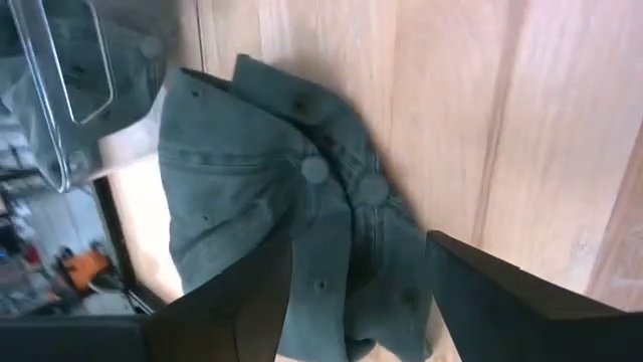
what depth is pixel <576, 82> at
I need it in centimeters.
12.2
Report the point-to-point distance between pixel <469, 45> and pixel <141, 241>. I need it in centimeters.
49.7
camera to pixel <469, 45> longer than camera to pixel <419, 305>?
no
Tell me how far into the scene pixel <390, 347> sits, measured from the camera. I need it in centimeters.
18.2
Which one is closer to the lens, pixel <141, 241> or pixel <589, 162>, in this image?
pixel <589, 162>
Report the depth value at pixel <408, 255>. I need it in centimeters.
17.4
